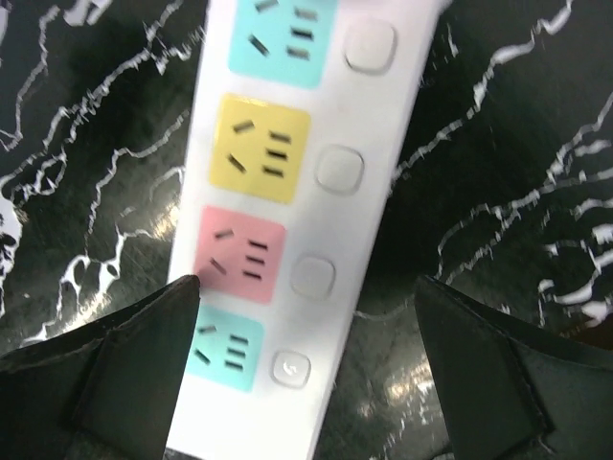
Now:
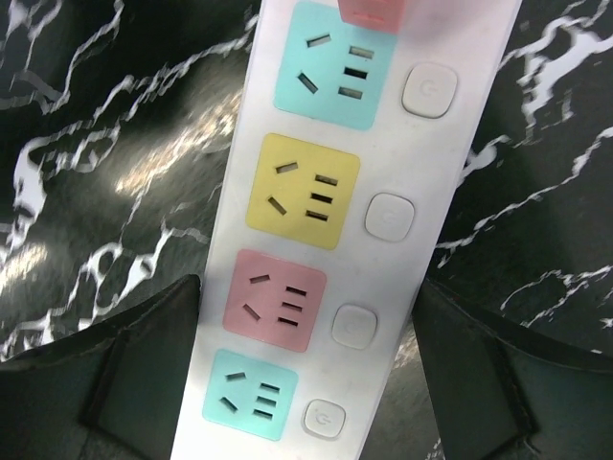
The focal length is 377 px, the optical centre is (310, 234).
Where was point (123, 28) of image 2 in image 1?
[51, 65]
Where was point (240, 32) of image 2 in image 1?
[142, 45]
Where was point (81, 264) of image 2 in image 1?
[60, 277]
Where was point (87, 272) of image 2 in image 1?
[66, 284]
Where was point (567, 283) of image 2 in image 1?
[498, 215]
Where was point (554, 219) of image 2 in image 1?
[468, 154]
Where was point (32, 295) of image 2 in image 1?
[28, 312]
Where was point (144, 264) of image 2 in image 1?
[109, 267]
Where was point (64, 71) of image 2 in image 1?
[13, 116]
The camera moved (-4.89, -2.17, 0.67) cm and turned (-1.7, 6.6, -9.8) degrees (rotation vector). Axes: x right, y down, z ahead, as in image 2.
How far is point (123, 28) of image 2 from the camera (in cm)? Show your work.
In image 1: (51, 65)
Lens distortion: small
With the camera's turn undone = (51, 65) rotated by (1.7, -6.6, 9.8) degrees = (15, -15)
Disparity in x = 15 - 123 = -108 px
Pixels from centre = 15 - 310 = -295 px
Depth = (focal length * move right - pixels from centre * move ahead) / disparity = (377 * (-4.89) - (-295) * 0.67) / (-108) = (-1843.53 - (-197.65)) / (-108) = -1645.88 / (-108) = 15.2 cm
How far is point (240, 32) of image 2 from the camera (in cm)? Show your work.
In image 1: (142, 45)
Lens distortion: small
With the camera's turn undone = (142, 45) rotated by (1.7, -6.6, 9.8) degrees = (123, -12)
Disparity in x = 123 - 240 = -117 px
Pixels from centre = 123 - 310 = -187 px
Depth = (focal length * move right - pixels from centre * move ahead) / disparity = (377 * (-4.89) - (-187) * 0.67) / (-117) = (-1843.53 - (-125.29)) / (-117) = -1718.24 / (-117) = 14.7 cm
